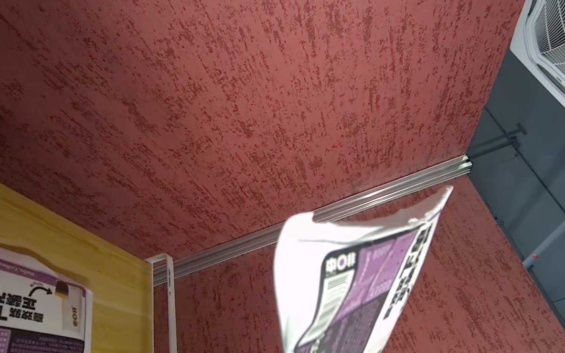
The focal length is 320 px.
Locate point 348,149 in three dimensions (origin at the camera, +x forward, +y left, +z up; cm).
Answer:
(68.2, -14.2, 5.1)

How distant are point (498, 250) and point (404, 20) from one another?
54.6cm

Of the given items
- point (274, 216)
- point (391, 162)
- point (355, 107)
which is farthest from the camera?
point (274, 216)

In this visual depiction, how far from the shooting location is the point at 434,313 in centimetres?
68.1

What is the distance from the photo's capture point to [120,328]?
0.29 m

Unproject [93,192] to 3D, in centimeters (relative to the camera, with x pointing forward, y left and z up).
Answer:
(62.2, 35.3, -3.0)

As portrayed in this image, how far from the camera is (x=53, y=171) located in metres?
0.56

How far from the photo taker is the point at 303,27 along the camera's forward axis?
45.1cm

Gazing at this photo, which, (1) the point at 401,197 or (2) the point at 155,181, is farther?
(1) the point at 401,197

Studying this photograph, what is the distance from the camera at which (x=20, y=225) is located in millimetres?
238

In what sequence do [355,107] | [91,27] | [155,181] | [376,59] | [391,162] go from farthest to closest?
1. [391,162]
2. [155,181]
3. [355,107]
4. [376,59]
5. [91,27]

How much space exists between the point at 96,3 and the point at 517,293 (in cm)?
87.1

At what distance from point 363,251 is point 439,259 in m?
0.75

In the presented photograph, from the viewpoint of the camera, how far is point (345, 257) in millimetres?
83

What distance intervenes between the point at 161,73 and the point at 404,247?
43.9 cm

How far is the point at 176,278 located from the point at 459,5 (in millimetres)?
854

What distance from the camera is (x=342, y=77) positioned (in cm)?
52.9

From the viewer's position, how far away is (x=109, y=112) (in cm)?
49.7

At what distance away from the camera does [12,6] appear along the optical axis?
373 millimetres

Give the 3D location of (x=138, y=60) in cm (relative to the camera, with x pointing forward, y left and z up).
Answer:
(44.4, 18.7, 14.1)

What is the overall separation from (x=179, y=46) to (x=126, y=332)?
325 millimetres

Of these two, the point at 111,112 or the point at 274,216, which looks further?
the point at 274,216
